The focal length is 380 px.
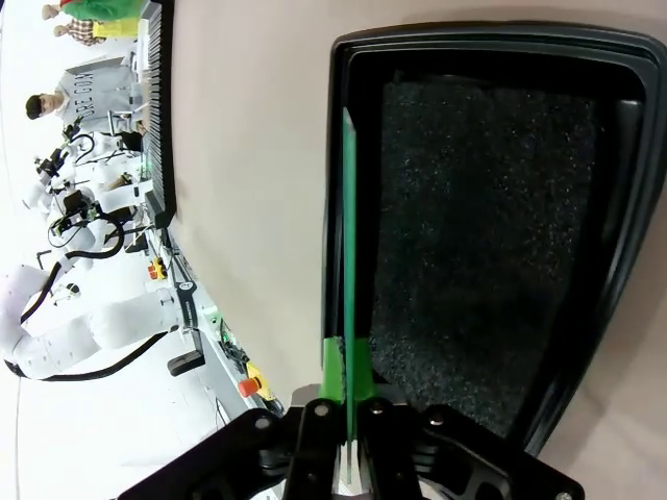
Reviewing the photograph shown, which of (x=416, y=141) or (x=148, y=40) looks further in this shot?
(x=148, y=40)

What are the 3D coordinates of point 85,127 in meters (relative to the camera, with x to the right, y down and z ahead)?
(-1.853, -0.982, 2.231)

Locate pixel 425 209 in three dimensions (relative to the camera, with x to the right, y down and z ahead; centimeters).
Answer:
(3.7, -2.0, 15.0)

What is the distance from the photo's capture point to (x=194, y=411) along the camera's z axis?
9.560 feet

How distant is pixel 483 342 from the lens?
137 millimetres

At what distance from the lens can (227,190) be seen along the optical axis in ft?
1.342

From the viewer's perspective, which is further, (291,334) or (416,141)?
(291,334)

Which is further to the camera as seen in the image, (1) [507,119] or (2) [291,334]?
(2) [291,334]

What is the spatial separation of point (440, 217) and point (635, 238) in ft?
0.265

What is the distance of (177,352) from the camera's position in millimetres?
3492

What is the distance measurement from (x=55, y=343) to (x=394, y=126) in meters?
0.966

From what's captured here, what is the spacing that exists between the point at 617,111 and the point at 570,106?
1.6 centimetres

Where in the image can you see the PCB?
[348, 261]

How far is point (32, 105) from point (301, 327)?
9.365 feet

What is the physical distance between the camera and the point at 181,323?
92.0cm

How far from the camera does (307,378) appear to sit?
0.324 m

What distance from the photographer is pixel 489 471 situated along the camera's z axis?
0.081 meters

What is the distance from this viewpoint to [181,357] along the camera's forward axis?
296.8 centimetres
